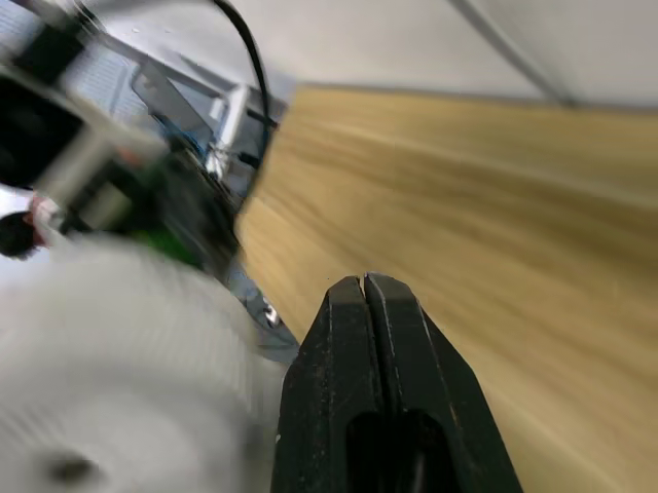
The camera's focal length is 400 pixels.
Checking the spot at column 304, row 230 against the spot at column 485, row 259, the farther from the camera turns out to be the spot at column 304, row 230.
Checking the spot at column 534, row 218 against the spot at column 362, row 147, the farther from the camera turns out to be the spot at column 362, row 147.
Checking the spot at column 388, row 210 against the spot at column 589, row 69, the farther from the camera turns out to be the spot at column 388, row 210.
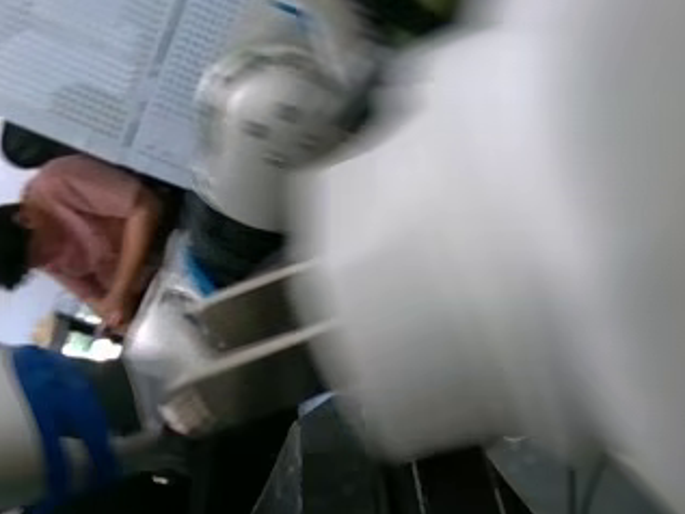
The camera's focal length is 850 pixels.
Checking the spot at column 93, row 407 against the spot at column 526, row 279, the farther from the camera turns out to be the spot at column 93, row 407.
